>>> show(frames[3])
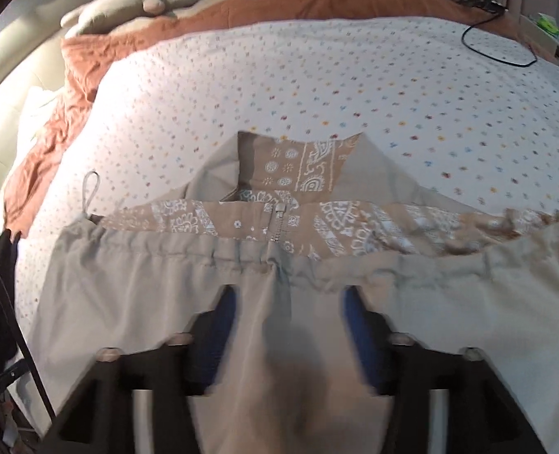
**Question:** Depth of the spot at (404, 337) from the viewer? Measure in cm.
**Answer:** 7.3 cm

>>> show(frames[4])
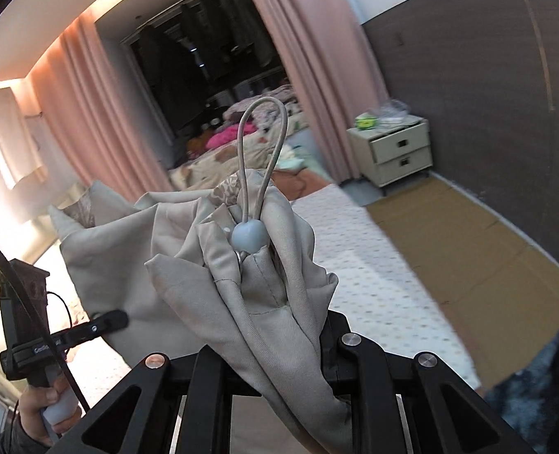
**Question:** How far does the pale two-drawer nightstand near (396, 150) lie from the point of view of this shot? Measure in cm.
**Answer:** 142.3 cm

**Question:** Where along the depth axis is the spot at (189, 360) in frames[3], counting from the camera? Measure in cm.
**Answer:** 6.7 cm

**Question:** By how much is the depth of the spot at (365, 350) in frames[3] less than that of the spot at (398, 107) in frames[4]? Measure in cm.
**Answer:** 141.8 cm

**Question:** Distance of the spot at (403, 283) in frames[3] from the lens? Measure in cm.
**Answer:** 20.2 cm

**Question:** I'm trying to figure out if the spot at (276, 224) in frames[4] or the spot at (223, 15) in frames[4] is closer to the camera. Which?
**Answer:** The spot at (276, 224) in frames[4]

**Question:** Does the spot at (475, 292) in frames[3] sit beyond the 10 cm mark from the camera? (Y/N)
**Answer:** Y

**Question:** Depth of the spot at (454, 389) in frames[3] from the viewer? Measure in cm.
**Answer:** 5.0 cm

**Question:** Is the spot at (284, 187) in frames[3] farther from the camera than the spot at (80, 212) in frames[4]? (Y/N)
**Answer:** Y

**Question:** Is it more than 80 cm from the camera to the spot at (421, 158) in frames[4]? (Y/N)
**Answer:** Y

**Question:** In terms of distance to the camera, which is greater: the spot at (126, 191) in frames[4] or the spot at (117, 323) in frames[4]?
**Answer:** The spot at (126, 191) in frames[4]

